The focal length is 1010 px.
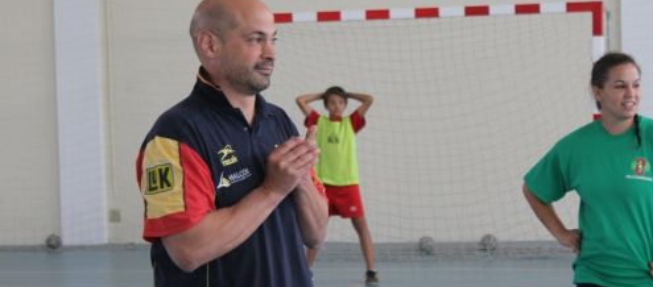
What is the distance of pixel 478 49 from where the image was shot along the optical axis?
1205cm

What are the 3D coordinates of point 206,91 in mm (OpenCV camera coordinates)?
(-291, -126, 2443)

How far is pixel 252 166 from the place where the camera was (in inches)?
95.1

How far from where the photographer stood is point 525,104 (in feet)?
39.4

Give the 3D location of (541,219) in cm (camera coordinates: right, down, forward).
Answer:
(89, 31, 415)

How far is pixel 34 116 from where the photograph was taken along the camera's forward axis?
42.6ft

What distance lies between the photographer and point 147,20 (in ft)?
41.7

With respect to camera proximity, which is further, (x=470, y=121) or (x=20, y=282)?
(x=470, y=121)

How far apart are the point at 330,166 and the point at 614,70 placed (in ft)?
18.8

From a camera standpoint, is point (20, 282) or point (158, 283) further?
point (20, 282)

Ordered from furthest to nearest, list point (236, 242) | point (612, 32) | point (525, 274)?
point (612, 32) > point (525, 274) > point (236, 242)

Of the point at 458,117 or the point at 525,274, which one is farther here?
the point at 458,117

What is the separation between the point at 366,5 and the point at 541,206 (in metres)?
8.36

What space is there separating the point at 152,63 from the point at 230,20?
1055cm

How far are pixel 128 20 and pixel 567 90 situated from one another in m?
5.50

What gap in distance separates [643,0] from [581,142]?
823cm

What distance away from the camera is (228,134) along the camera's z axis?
7.89 ft

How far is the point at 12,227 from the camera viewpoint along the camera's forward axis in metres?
13.1

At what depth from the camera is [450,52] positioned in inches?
477

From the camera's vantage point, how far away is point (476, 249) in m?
11.4

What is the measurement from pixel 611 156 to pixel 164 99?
939 cm

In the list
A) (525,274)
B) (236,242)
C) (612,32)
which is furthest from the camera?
(612,32)

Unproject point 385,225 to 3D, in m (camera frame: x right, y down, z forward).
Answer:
(0.72, 1.00, 12.25)
